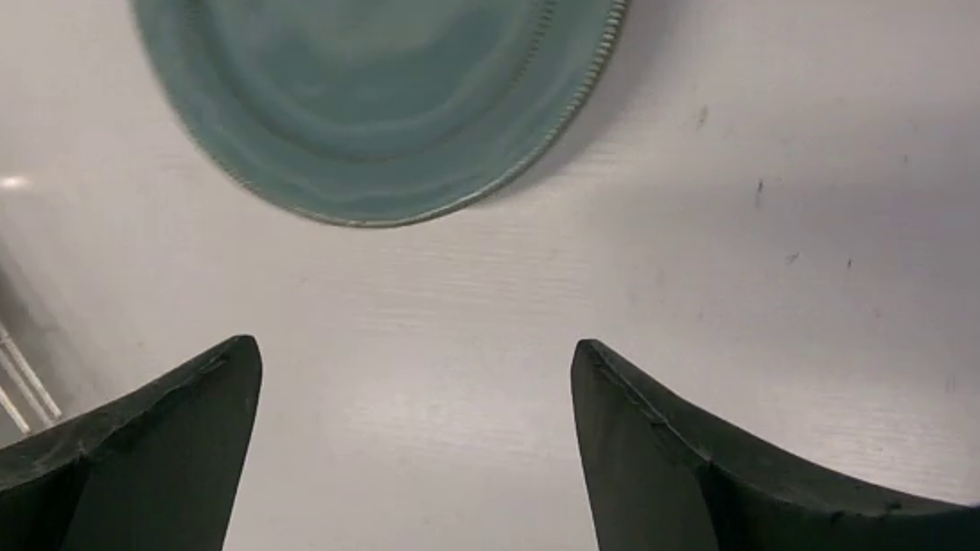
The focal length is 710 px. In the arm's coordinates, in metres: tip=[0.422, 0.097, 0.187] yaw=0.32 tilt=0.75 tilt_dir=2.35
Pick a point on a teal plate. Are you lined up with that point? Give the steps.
Teal plate: at (377, 18)
Where the gripper would land if lowered vertically: (580, 231)
Offset right in the image ≈ -0.081 m
Offset up in the image ≈ 0.088 m
Image right, in the arm's axes = (cos(yaw), sin(yaw)) = (cos(0.32), sin(0.32)) = (0.949, 0.315)
Image up, in the arm's axes = (-sin(yaw), cos(yaw)) = (-0.315, 0.949)
Move = offset right × image right + offset up × image up = -0.081 × (0.949, 0.315) + 0.088 × (-0.315, 0.949) = (-0.105, 0.058) m
Goal = tip + move = (0.422, 0.097) + (-0.105, 0.058) = (0.317, 0.155) m
Distance to move = √((-0.105)² + 0.058²) = 0.120 m
Lined up (within 0.02 m)? 0.120 ≥ 0.02, so no
